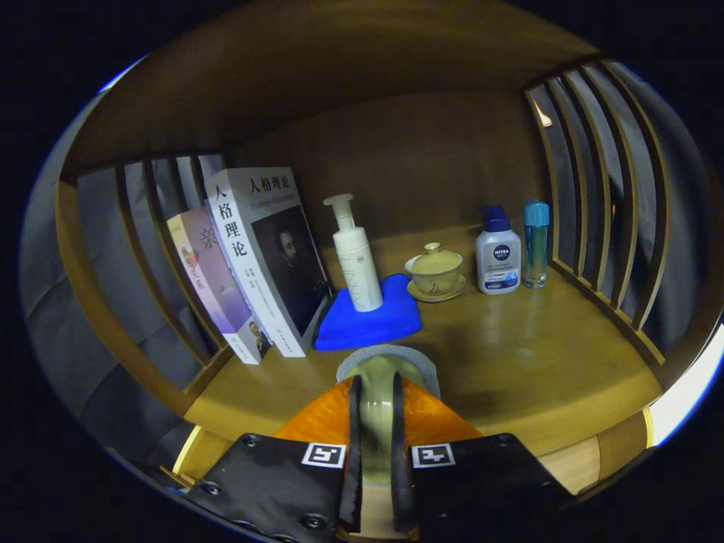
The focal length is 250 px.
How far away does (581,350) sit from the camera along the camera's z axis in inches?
6.45

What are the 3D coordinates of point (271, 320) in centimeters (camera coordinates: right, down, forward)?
(-10.7, 6.4, 27.0)

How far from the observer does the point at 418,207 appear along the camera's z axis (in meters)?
0.37

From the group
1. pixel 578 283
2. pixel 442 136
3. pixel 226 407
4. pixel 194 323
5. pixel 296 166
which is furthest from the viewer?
pixel 194 323

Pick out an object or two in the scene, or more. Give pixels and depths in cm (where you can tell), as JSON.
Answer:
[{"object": "thin see-through bottle", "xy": [537, 242]}, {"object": "white pump bottle", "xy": [357, 260], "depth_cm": 30.9}, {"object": "blue cloth", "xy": [375, 325], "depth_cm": 28.7}, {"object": "little cup", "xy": [434, 272], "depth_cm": 30.6}]

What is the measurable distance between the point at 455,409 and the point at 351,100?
1.542 ft

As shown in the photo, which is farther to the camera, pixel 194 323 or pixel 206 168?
pixel 194 323

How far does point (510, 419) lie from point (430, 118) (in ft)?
1.44

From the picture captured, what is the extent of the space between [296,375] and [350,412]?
19.3 centimetres

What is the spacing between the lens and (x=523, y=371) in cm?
17.7

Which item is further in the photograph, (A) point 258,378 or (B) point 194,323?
(B) point 194,323

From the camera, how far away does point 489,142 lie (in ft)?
0.97

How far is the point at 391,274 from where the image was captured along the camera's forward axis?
418mm

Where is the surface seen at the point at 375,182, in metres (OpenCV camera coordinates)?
(0.020, -0.158, 0.362)

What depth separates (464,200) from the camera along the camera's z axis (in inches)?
13.60

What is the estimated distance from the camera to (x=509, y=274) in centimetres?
29.1

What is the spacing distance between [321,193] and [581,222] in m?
0.39

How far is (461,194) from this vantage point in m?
0.34
